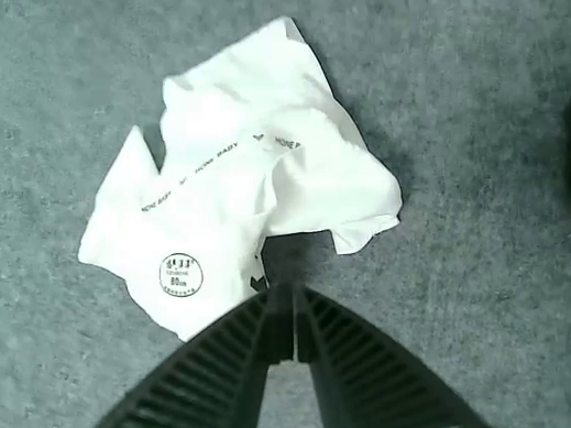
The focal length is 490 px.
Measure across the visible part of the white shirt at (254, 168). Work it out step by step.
True size ≈ 18.1 cm
Opposite edges: (82, 261), (350, 117)
Size in pixels = √((350 − 82)² + (261 − 117)²) = 304 px
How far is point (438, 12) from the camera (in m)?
0.299
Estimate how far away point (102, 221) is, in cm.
29.4
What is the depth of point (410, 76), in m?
0.300
